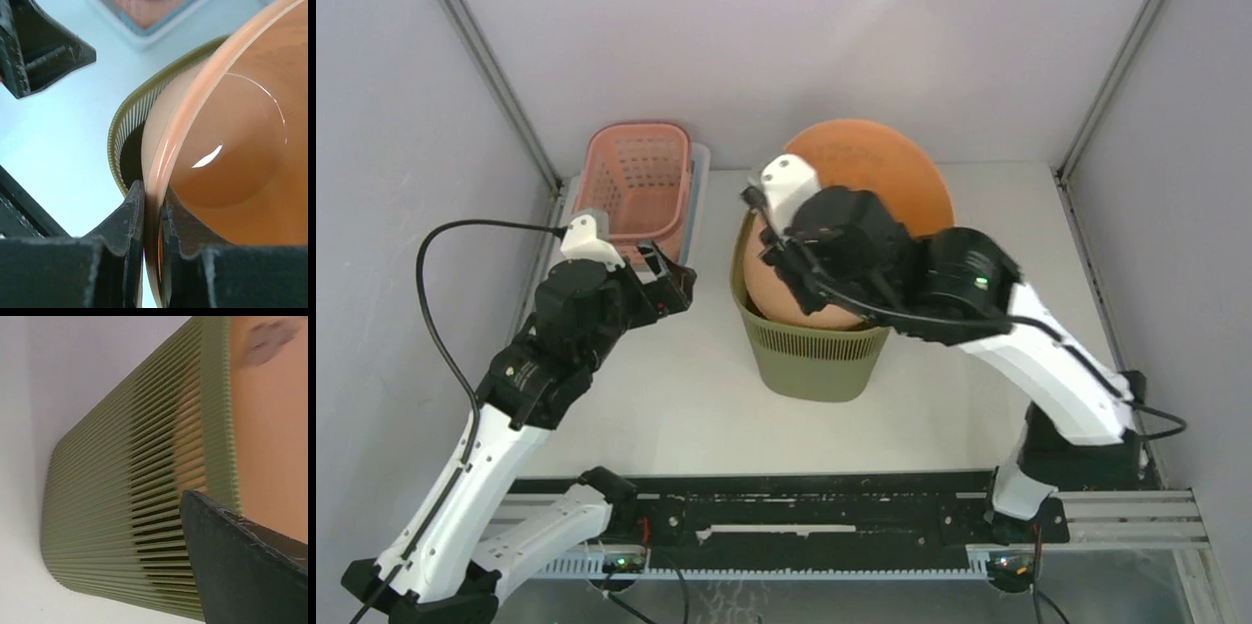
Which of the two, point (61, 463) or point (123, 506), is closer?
point (123, 506)

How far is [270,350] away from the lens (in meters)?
0.248

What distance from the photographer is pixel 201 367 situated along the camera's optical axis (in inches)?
9.17

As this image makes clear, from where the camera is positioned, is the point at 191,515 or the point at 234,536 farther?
the point at 191,515

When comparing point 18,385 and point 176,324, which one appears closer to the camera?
point 18,385

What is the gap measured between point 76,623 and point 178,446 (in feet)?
0.964

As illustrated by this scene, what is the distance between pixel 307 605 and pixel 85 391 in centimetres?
47.8

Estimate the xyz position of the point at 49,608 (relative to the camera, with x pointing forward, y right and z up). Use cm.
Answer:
(43.3, -11.4, -15.1)

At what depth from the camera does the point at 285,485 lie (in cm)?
22.7

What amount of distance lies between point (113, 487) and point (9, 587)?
199 mm

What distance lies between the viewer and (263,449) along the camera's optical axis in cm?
23.3

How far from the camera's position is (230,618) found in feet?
0.371

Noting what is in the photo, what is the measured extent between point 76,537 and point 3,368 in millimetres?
239

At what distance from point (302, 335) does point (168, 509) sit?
12.3 centimetres

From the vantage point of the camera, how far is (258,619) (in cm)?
9.8

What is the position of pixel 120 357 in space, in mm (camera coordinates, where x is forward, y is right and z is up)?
(576, -48, 162)

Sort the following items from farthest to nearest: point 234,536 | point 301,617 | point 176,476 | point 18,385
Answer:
point 18,385 > point 176,476 > point 234,536 > point 301,617

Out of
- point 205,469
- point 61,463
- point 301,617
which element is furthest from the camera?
point 61,463

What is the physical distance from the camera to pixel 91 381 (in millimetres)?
536

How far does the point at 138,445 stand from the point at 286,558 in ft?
0.632

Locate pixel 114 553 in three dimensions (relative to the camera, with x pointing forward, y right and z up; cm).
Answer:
(30.3, -3.0, -6.2)

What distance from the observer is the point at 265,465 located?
0.231 m

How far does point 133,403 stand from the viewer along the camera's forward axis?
0.300 metres
